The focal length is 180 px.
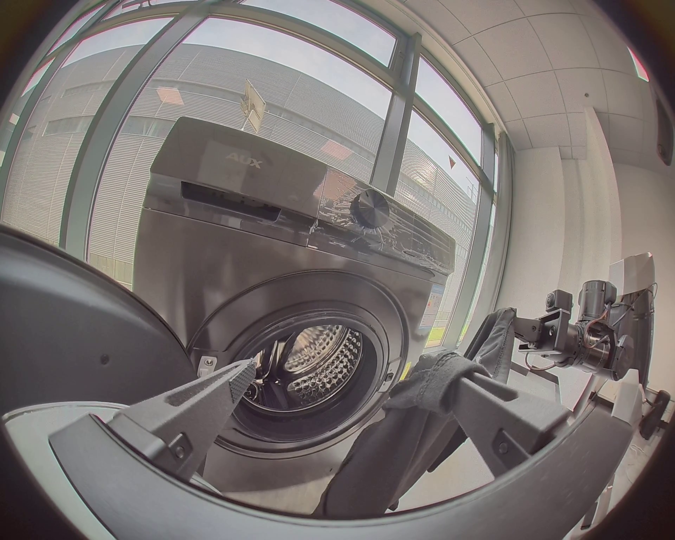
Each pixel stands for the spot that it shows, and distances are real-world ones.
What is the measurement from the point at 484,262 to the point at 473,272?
226 millimetres

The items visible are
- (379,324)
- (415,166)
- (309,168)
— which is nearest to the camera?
(309,168)

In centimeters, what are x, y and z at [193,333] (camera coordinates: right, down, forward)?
(-19.2, 8.5, 19.6)

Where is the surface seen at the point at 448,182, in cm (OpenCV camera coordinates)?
(98.6, -77.5, 138.8)

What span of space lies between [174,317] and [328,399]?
1.361ft

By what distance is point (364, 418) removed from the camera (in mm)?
398

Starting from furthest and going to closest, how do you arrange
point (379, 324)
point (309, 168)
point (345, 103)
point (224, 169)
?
point (345, 103), point (379, 324), point (309, 168), point (224, 169)

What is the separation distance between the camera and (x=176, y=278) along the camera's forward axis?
0.576ft

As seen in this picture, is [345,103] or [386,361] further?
[345,103]

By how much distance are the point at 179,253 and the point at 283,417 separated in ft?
1.382

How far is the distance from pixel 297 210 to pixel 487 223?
240.2 cm

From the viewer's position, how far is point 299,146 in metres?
0.818

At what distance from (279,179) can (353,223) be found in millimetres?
118

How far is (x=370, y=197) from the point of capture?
261mm

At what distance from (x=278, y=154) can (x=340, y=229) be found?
0.131 metres

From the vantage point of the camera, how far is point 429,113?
1096 mm

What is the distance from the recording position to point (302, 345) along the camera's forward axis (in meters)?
0.614

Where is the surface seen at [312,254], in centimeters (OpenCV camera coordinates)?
(-3.6, -2.0, 24.8)

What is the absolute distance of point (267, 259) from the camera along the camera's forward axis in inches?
8.77

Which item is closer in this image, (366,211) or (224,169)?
(224,169)

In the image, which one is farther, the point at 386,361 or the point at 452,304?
the point at 452,304

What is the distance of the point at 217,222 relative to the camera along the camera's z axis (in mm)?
187

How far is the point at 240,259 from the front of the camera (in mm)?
208
